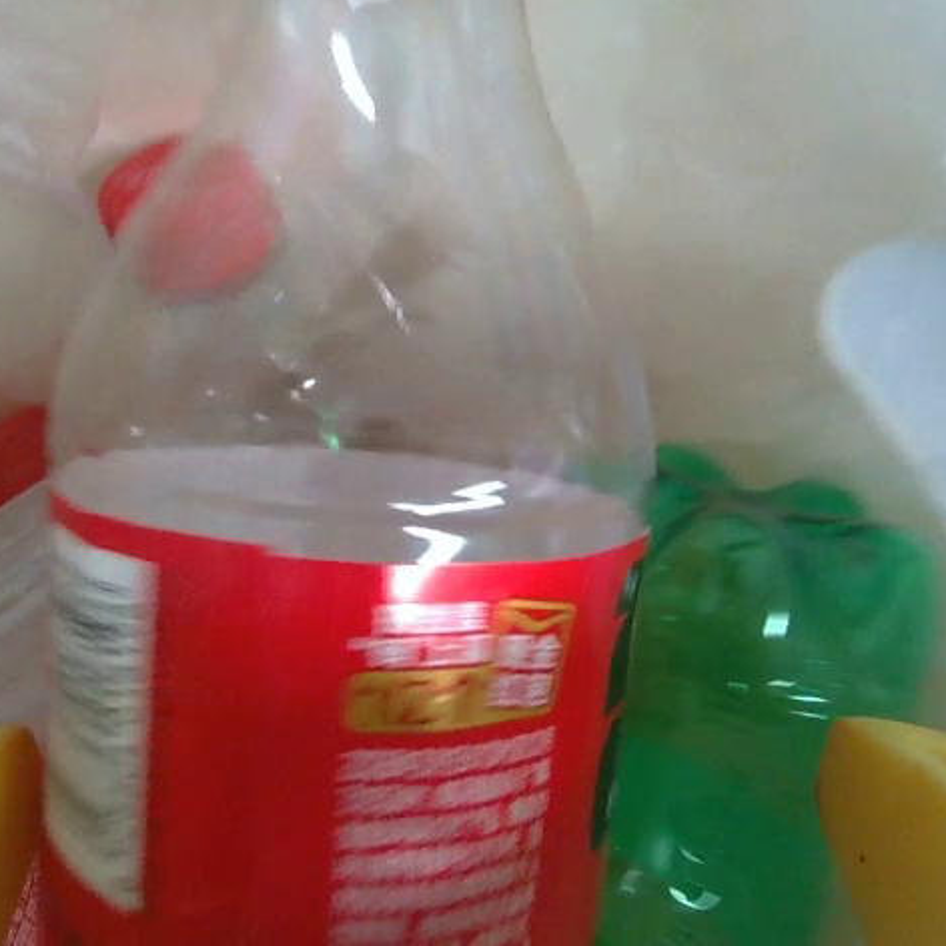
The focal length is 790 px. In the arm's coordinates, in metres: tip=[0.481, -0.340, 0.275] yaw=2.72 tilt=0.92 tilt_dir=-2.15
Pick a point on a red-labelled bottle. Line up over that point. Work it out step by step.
Red-labelled bottle: at (335, 586)
Going straight down, the gripper lands at: (430, 765)
Error right in the image ≈ -0.015 m
Error up in the image ≈ 0.012 m
Image right, in the arm's axes = (cos(yaw), sin(yaw)) = (cos(2.72), sin(2.72)) = (-0.912, 0.409)
Image up, in the arm's axes = (-sin(yaw), cos(yaw)) = (-0.409, -0.912)
Move = error right * image right + error up * image up = -0.015 * (-0.912, 0.409) + 0.012 * (-0.409, -0.912) = (0.009, -0.017) m
Target = tip + move = (0.481, -0.340) + (0.009, -0.017) = (0.490, -0.357) m
Distance to move = sqrt(0.009^2 + (-0.017)^2) = 0.019 m
Already lined up (within 0.02 m)? 0.019 < 0.02, so yes
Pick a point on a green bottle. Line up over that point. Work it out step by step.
Green bottle: at (756, 666)
Going straight down, the gripper lands at: (430, 765)
Error right in the image ≈ 0.050 m
Error up in the image ≈ 0.015 m
Image right, in the arm's axes = (cos(yaw), sin(yaw)) = (cos(2.72), sin(2.72)) = (-0.912, 0.409)
Image up, in the arm's axes = (-sin(yaw), cos(yaw)) = (-0.409, -0.912)
Move = error right * image right + error up * image up = 0.050 * (-0.912, 0.409) + 0.015 * (-0.409, -0.912) = (-0.052, 0.007) m
Target = tip + move = (0.481, -0.340) + (-0.052, 0.007) = (0.429, -0.333) m
Distance to move = sqrt((-0.052)^2 + 0.007^2) = 0.052 m
Already lined up (within 0.02 m)? 0.052 >= 0.02, so no
